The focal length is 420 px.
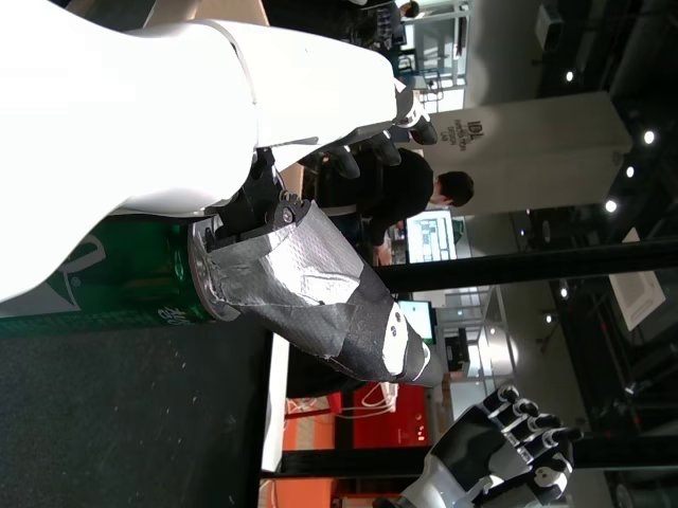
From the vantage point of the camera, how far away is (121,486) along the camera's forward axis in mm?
267

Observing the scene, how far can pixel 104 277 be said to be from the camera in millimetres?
135

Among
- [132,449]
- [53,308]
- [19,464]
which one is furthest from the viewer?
[132,449]

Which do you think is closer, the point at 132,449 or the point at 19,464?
the point at 19,464

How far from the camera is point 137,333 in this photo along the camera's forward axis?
0.297 m

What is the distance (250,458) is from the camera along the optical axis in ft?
1.537

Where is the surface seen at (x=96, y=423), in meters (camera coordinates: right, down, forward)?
(-0.152, 0.103, 0.252)

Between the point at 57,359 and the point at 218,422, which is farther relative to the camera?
the point at 218,422

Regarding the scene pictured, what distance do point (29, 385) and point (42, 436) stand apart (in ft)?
0.094

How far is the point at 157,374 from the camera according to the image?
1.034 ft

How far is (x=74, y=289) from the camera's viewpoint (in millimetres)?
139

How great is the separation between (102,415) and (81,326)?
0.144m

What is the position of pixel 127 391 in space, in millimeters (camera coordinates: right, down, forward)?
(-149, 93, 281)

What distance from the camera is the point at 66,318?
5.73 inches

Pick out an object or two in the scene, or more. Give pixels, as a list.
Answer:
- can (107, 287)

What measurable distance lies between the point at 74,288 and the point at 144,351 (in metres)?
0.183

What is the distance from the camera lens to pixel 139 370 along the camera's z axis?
294 mm

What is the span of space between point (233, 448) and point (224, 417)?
39 millimetres
